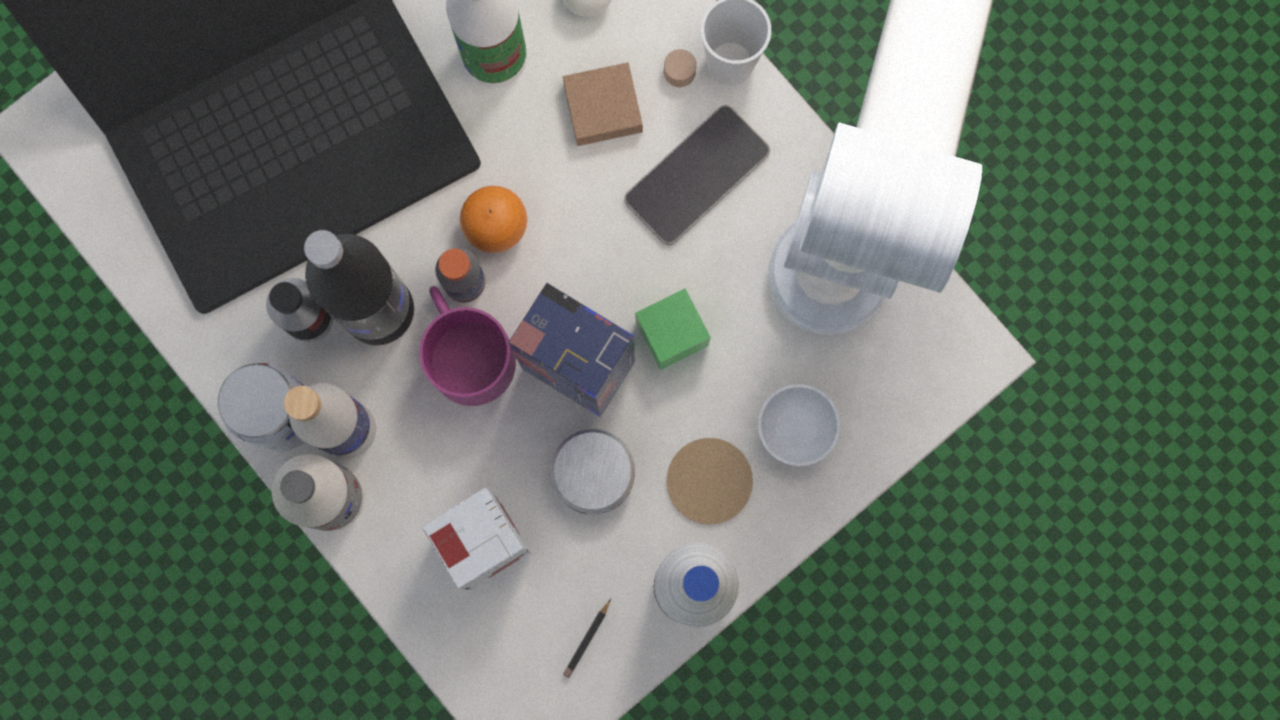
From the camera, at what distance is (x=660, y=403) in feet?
5.550

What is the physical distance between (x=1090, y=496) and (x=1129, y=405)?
0.154 meters

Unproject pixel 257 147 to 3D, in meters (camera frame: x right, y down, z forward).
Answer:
(-0.401, -0.223, 1.720)

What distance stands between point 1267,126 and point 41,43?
6.073ft

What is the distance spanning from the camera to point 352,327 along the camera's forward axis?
5.225 ft

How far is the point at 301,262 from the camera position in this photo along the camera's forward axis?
5.603ft

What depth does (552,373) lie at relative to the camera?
1.551m

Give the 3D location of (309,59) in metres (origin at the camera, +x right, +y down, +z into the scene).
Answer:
(-0.349, -0.317, 1.733)

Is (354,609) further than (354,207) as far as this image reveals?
Yes

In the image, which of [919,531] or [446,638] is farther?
[919,531]

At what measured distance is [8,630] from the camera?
2.472 m

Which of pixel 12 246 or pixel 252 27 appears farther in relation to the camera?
pixel 12 246

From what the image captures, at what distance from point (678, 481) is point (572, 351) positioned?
0.228 m

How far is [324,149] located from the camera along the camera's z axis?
1.718 metres

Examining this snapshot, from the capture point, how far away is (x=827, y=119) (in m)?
2.586

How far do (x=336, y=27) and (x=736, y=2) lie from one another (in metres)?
0.427

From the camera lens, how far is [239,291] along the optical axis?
1698 mm
